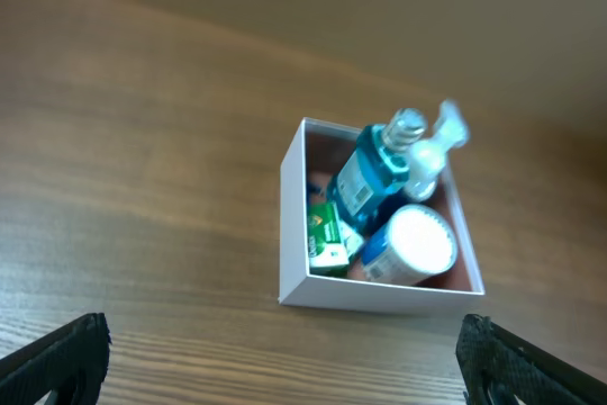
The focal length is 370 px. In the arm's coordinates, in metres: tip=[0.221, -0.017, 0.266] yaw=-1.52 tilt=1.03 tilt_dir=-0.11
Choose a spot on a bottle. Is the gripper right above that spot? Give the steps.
Bottle: at (372, 176)
Where the gripper would land: (198, 397)
Error right in the picture ~ 0.143 m
Error up in the picture ~ 0.203 m
Picture right, in the arm's axes = (cos(yaw), sin(yaw)) = (cos(-1.52), sin(-1.52)) = (0.051, -0.999)
Picture up, in the arm's axes = (-sin(yaw), cos(yaw)) = (0.999, 0.051)
Move = error right * picture right + error up * picture up = 0.143 * (0.051, -0.999) + 0.203 * (0.999, 0.051) = (0.210, -0.133) m
New position = tip + move = (0.221, -0.017) + (0.210, -0.133) = (0.431, -0.150) m
Length of the move = sqrt(0.210**2 + (-0.133)**2) = 0.249 m
Lined up (within 0.02 m)? 0.249 >= 0.02, so no
